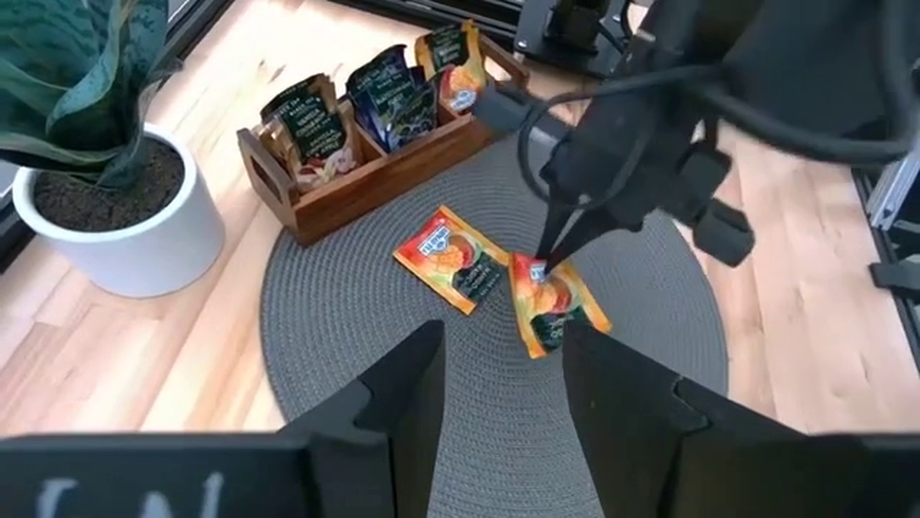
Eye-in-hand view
Query: Where's the orange-yellow tea sachet located at 454,259 relative to the claw, left or right? Return JSON.
Result: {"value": "left"}
Query: Relative to the gripper, how far over to the left or right is the wooden tray located at 314,213? (in inches) Return JSON. Use signs: + is right.
Result: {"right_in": -4.7}
Query: Report the distance the wooden tray located at 314,213 lies ahead of the fingertips along the gripper's heading. (in inches) Return JSON.
Result: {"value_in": 9.1}
